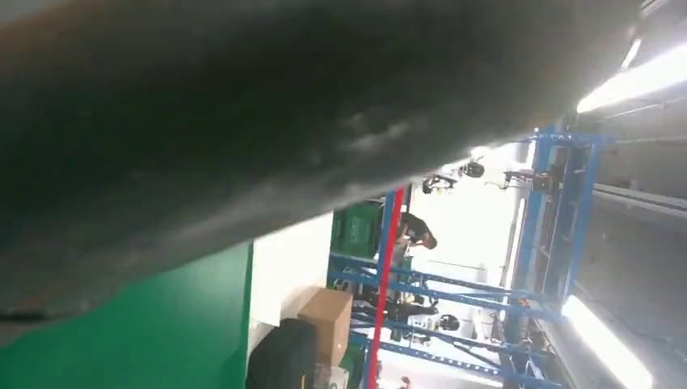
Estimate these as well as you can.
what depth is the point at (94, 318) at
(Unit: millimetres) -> 387 mm
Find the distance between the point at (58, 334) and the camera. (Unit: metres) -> 0.35 m
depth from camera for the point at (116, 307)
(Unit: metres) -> 0.41 m
